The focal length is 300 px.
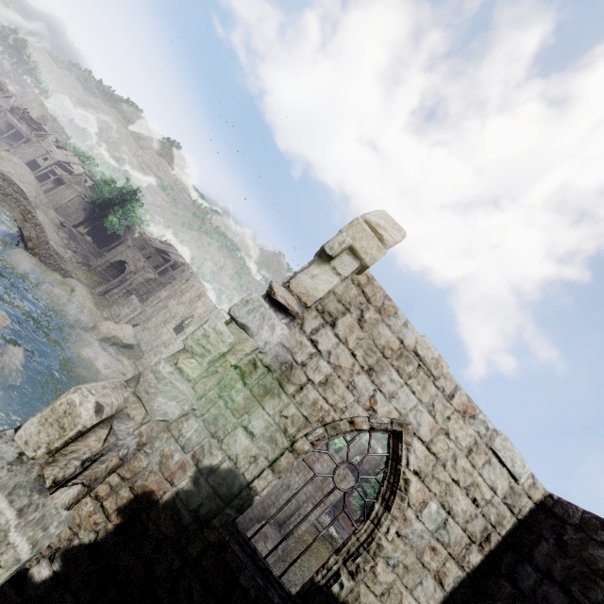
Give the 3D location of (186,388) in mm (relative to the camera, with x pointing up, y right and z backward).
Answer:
(-619, -829, -2166)

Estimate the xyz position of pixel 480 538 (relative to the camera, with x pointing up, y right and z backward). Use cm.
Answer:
(-390, 295, -498)

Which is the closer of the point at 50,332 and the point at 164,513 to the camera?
the point at 164,513

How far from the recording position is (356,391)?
16.4 ft

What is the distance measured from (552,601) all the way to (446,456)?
1998 mm

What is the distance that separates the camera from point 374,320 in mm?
5254

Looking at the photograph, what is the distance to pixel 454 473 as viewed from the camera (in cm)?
507

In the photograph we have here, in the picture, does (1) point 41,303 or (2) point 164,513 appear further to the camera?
(1) point 41,303

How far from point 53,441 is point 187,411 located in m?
0.77

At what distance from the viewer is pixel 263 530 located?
21.4 meters

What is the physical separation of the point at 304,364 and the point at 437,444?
2642 millimetres

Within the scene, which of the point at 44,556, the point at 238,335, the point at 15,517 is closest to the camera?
the point at 15,517

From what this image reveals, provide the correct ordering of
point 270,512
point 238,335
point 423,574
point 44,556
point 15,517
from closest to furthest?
point 15,517 < point 238,335 < point 44,556 < point 423,574 < point 270,512

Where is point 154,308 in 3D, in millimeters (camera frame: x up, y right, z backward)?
(-771, -18554, -37938)

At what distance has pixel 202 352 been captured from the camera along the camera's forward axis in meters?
2.61

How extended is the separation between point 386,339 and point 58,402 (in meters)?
4.57

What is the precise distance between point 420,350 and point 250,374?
2945 mm

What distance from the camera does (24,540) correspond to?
1.28m

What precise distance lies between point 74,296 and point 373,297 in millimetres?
37935

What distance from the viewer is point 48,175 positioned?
64.8 meters

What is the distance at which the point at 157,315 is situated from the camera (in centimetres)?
3728

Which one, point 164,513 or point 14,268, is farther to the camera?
point 14,268

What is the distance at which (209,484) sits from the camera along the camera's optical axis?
442 cm
